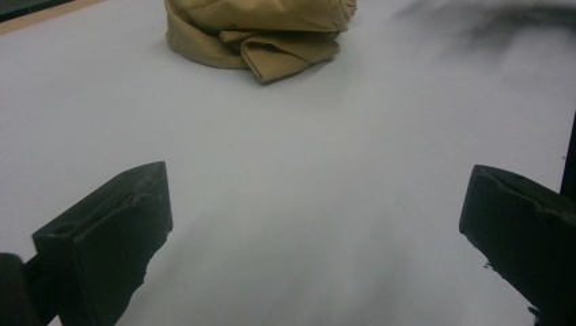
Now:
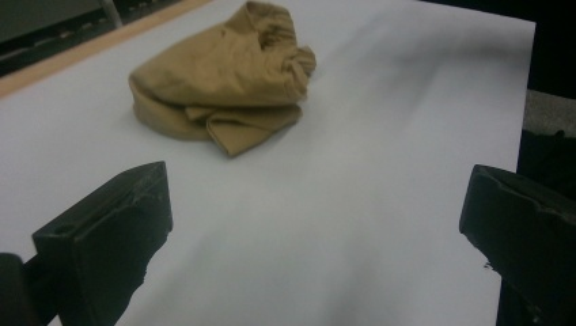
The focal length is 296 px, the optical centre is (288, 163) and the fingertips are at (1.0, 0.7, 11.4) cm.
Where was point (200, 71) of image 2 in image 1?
out of view
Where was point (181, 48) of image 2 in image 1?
out of view
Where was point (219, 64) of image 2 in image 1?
out of view
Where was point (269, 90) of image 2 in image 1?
[312, 8]
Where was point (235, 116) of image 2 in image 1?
[272, 40]
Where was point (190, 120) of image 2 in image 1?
[225, 43]
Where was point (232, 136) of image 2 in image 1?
[266, 62]
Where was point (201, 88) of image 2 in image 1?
[239, 5]
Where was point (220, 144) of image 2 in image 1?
[254, 68]
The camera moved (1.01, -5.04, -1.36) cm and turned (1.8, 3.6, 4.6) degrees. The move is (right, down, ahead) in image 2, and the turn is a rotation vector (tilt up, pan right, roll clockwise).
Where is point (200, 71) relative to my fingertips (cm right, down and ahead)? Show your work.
Same point in image 1: out of view, so can't triangulate
Depth by eye ≈ 26.3 cm
Right of the camera = (x − centre x) × depth / focal length = (200 − 288) × 26.3 / 296 = -7.8 cm
Down from the camera = (y − centre y) × depth / focal length = (71 − 163) × 26.3 / 296 = -8.2 cm
From the fingertips = (right, down, depth) − fingertips = (-7.8, -8.2, 26.3) − (1.0, 0.7, 11.4) = (-8.8, -8.9, 14.9) cm
Between the fingers? no
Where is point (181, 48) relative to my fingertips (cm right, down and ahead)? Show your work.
Same point in image 1: out of view, so can't triangulate
Depth by eye ≈ 29.3 cm
Right of the camera ≈ -10.7 cm
Down from the camera ≈ -11.5 cm
From the fingertips = (right, down, depth) − fingertips = (-10.7, -11.5, 29.3) − (1.0, 0.7, 11.4) = (-11.7, -12.2, 17.9) cm
Between the fingers? no
